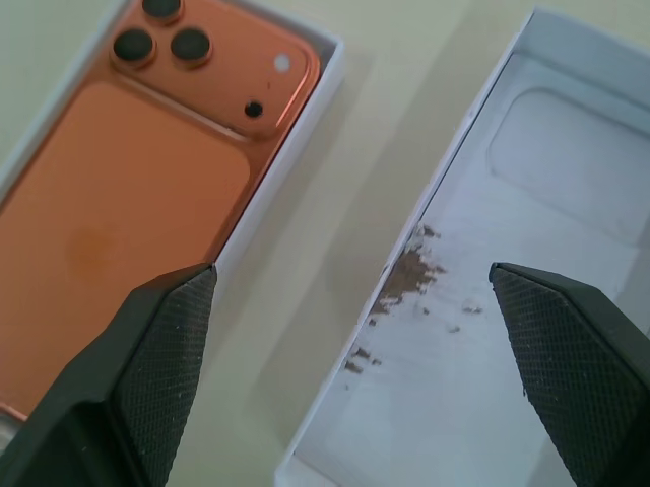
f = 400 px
Estimate depth: the spot at [601, 445].
Answer:
Roughly 6.4 centimeters.
The spot at [158, 463] or the spot at [231, 310], which one's closer?
Answer:
The spot at [158, 463] sits closer.
Camera distance of the spot at [416, 458]?
Answer:
The spot at [416, 458] sits about 14.5 centimeters away.
what depth is the spot at [187, 328] at
Answer:
Estimated at 8.1 centimeters.
Find the distance between the spot at [349, 139] and the camera.
Answer:
The depth is 16.6 centimeters.
